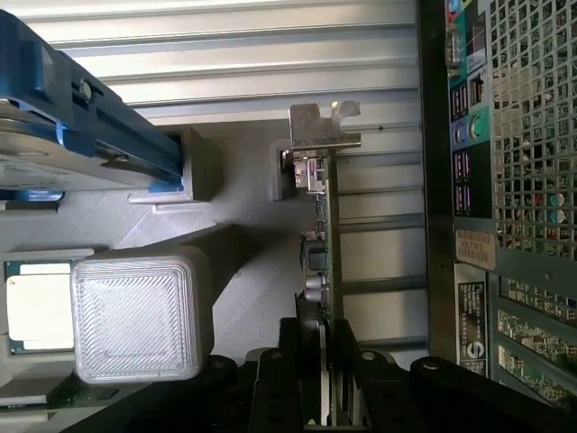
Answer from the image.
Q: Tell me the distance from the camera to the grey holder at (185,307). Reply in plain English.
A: The camera sees the grey holder at (185,307) at a depth of 3.0 inches.
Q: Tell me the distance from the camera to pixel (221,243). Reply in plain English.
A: The camera sees pixel (221,243) at a depth of 6.5 inches.
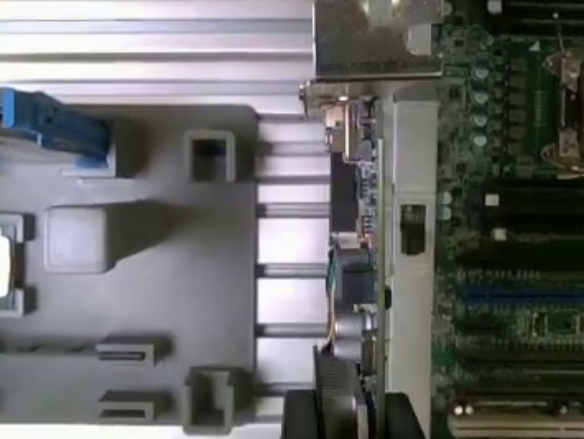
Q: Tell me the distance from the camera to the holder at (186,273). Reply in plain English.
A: The camera sees the holder at (186,273) at a depth of 16.5 inches.
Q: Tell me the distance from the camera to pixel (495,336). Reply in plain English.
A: The camera sees pixel (495,336) at a depth of 15.9 inches.
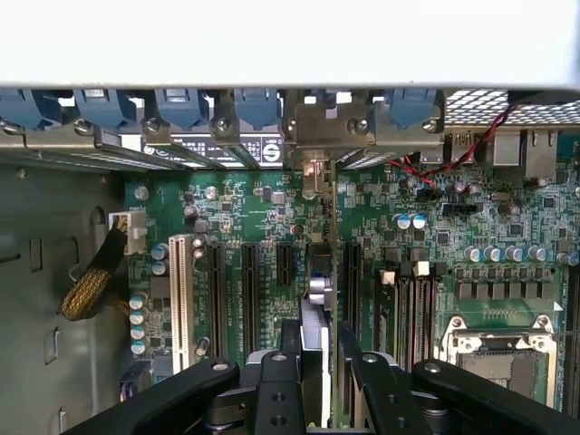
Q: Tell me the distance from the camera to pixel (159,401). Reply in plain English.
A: The camera sees pixel (159,401) at a depth of 3.3 inches.
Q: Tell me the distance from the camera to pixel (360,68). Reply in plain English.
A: The camera sees pixel (360,68) at a depth of 2.5 inches.
